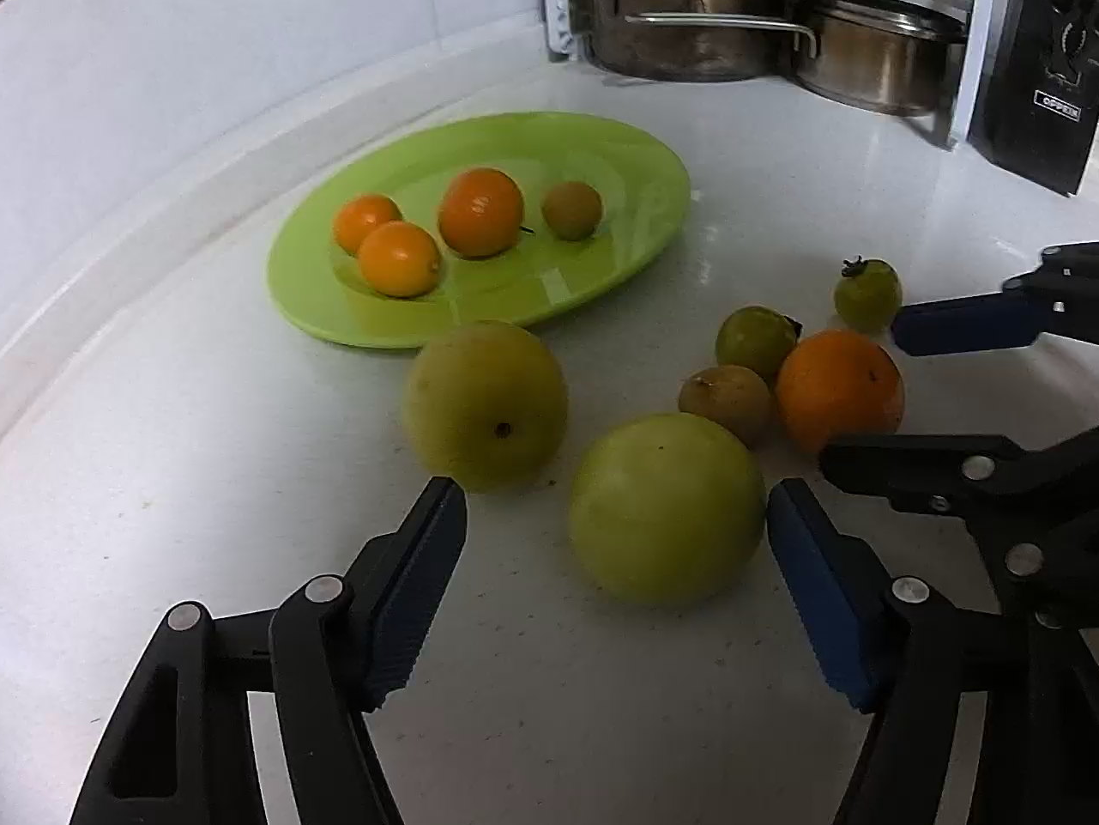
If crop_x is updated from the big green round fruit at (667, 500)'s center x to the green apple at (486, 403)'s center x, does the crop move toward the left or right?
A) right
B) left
B)
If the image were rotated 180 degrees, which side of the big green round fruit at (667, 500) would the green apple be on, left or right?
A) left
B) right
B)
